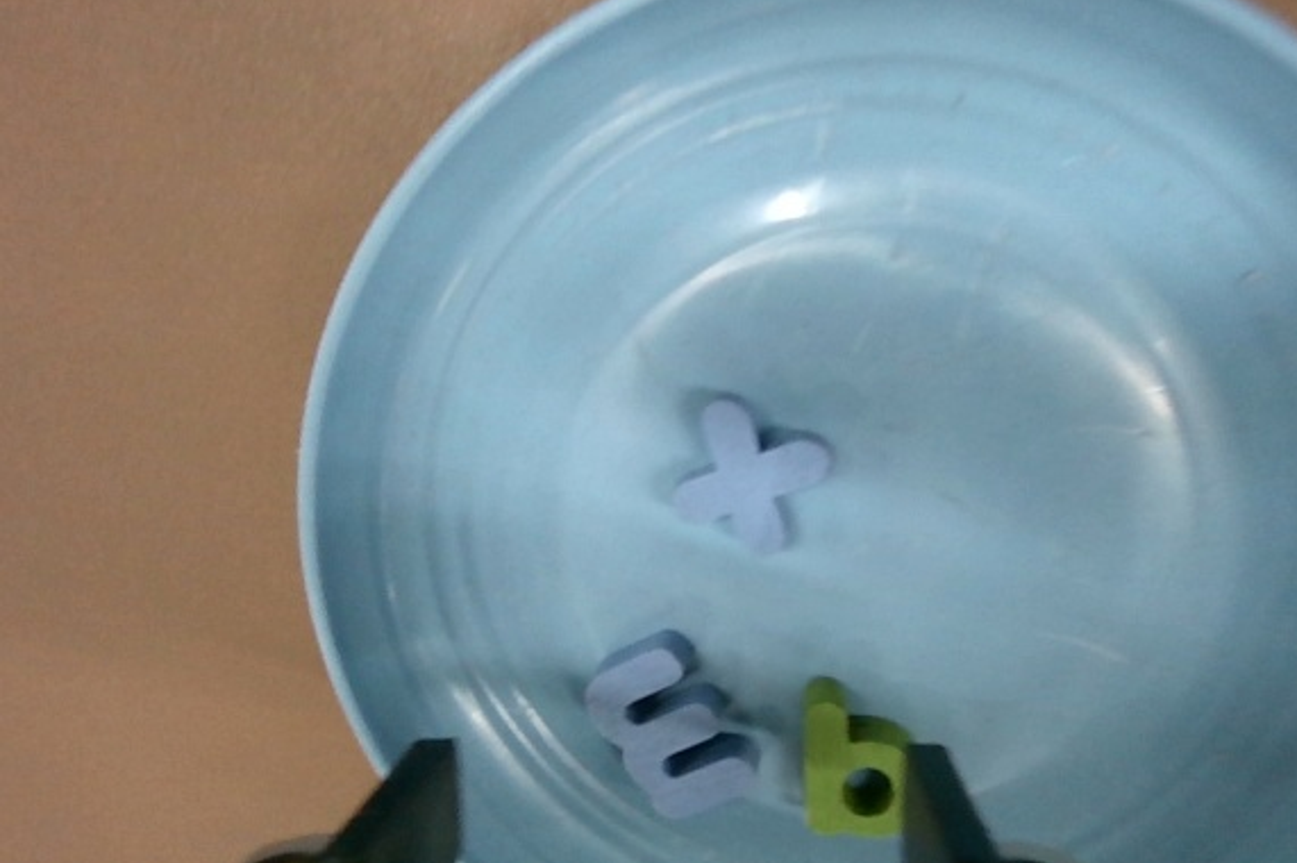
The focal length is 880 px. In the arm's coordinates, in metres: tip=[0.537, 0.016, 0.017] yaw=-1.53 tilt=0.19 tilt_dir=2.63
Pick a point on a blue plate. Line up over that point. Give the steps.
Blue plate: pixel (1011, 216)
Going straight down, the gripper lands at: (689, 761)
Offset right in the picture ≈ 0.058 m
Offset up in the picture ≈ 0.105 m
Picture right, in the arm's axes = (cos(yaw), sin(yaw)) = (cos(-1.53), sin(-1.53)) = (0.041, -0.999)
Picture up, in the arm's axes = (-sin(yaw), cos(yaw)) = (0.999, 0.041)
Move = offset right · picture right + offset up · picture up = 0.058 · (0.041, -0.999) + 0.105 · (0.999, 0.041) = (0.107, -0.054) m
Goal = tip + move = (0.537, 0.016) + (0.107, -0.054) = (0.644, -0.038) m
Distance to move = √(0.107² + (-0.054)²) = 0.120 m
Already lined up (within 0.02 m)? 0.120 ≥ 0.02, so no
